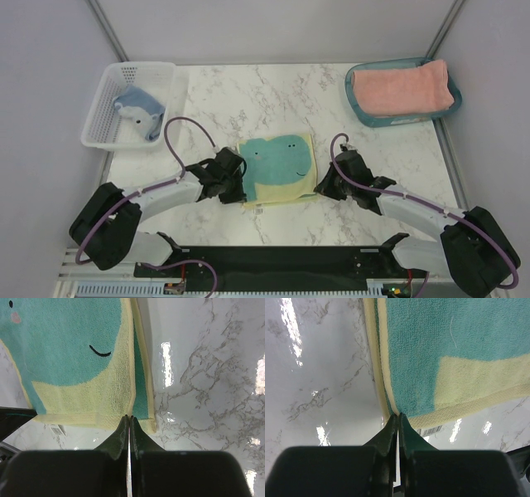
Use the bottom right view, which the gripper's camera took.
<question>Now determine: the spot at pixel <440, 438> or the spot at pixel <429, 425>, which is farther from the camera?</question>
<answer>the spot at pixel <440, 438></answer>
<question>Estimate how far from the lens the barcode label at <429, 430> is. Answer in mm.</question>
<answer>189 mm</answer>
<question>Could you check which is nearer to the camera, the spot at pixel <284, 413> or the spot at pixel <463, 445>?</question>
<answer>the spot at pixel <284, 413></answer>
